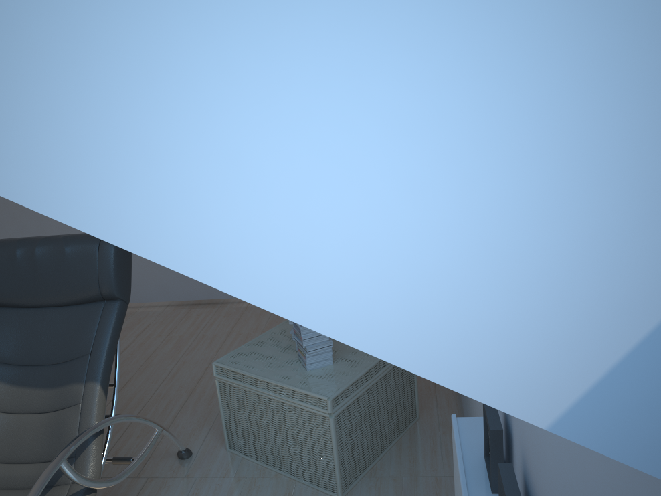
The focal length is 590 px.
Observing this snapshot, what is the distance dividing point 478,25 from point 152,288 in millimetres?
5154

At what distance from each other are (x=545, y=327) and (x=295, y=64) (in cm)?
23

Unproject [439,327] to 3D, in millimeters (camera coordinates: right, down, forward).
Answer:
(74, 54, 402)

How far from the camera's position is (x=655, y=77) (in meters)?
0.34

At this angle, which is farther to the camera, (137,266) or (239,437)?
(137,266)

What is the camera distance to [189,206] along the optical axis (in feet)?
1.31

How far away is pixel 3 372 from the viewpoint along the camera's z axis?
2.50 meters

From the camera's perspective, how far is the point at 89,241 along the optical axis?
2.55m

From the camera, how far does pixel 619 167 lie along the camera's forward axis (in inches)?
14.1

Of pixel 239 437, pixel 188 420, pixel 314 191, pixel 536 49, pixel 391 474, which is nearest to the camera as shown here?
pixel 536 49

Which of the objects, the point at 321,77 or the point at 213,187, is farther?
the point at 213,187

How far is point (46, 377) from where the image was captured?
8.12 feet

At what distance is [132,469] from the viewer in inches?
97.9

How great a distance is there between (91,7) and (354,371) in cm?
246

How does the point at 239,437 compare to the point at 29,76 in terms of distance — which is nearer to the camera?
the point at 29,76

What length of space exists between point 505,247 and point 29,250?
2.61 meters

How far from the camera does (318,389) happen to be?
102 inches

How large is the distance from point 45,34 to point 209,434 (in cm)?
312

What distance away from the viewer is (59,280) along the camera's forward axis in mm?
2561

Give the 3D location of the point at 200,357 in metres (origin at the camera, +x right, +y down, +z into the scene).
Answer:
(-0.92, 0.77, 4.18)

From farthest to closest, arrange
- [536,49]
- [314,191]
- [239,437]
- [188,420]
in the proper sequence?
[188,420], [239,437], [314,191], [536,49]

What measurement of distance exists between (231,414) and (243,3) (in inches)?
111

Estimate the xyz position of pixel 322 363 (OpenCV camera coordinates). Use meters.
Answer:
(-0.04, 0.54, 2.78)
